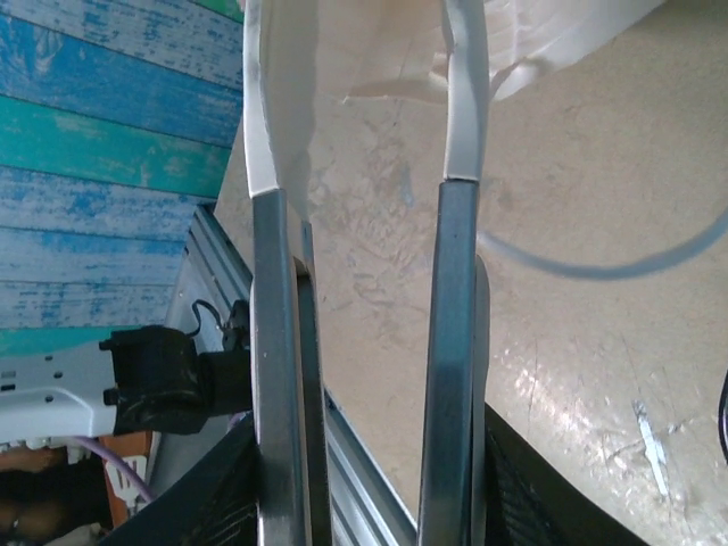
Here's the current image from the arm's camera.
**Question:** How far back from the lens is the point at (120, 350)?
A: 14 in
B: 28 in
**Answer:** A: 14 in

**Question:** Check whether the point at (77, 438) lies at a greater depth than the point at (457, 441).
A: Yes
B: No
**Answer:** A: Yes

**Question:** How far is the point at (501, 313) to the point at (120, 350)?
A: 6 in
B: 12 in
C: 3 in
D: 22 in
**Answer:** B: 12 in

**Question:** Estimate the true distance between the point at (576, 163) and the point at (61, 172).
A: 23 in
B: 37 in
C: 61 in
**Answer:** A: 23 in

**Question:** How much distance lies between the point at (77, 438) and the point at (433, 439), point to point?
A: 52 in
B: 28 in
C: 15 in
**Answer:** C: 15 in

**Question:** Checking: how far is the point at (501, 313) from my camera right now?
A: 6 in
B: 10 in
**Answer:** B: 10 in

